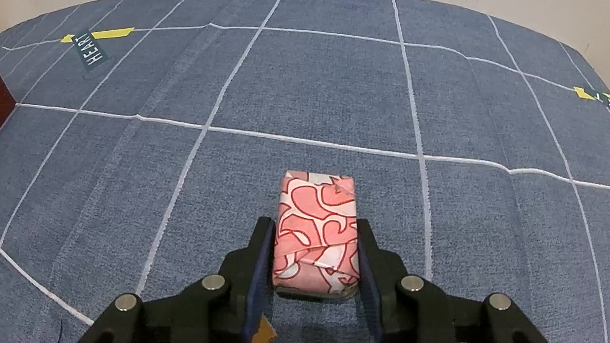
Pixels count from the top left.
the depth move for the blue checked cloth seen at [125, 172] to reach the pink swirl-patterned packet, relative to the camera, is closer
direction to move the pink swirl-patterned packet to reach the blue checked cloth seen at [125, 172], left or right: left
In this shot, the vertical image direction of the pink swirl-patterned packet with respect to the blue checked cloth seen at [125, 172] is down.
